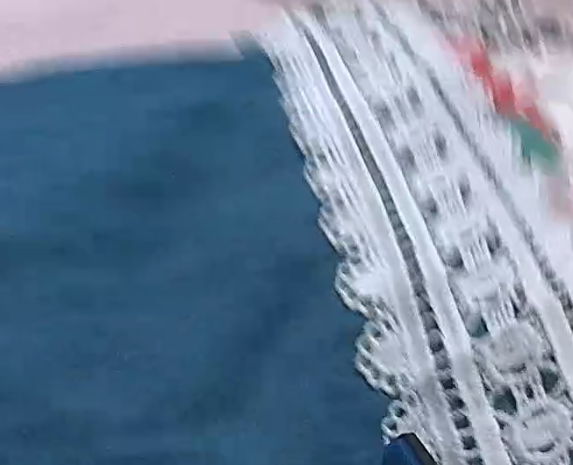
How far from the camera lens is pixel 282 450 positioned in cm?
11.0

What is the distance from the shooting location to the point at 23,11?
0.954ft

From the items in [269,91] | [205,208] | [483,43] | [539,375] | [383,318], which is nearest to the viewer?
[539,375]

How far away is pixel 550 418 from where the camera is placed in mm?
100

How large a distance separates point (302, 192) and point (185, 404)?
0.232ft

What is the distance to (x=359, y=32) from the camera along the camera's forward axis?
202mm

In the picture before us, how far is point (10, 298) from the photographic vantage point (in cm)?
12.7

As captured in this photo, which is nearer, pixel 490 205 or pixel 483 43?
pixel 490 205

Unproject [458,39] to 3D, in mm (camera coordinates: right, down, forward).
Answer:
(92, -101, 260)

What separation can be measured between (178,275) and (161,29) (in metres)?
0.181

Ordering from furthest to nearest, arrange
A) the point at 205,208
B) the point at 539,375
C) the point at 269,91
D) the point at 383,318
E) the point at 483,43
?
the point at 483,43 → the point at 269,91 → the point at 205,208 → the point at 383,318 → the point at 539,375

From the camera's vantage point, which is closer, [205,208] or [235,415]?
[235,415]

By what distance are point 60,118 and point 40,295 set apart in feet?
0.270

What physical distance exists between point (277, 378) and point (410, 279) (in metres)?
0.041

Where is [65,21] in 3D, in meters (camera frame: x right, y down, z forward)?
(-0.123, -0.128, 0.280)

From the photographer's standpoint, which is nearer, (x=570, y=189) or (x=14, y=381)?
(x=14, y=381)

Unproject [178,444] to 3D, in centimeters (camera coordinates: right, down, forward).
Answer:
(-2.3, 4.6, 10.8)

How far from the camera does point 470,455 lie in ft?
0.340

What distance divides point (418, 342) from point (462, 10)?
24.1cm

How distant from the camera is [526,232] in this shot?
13.0 cm

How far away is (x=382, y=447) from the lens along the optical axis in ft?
0.364

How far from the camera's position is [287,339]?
12.8 centimetres

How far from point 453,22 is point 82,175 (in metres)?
0.218
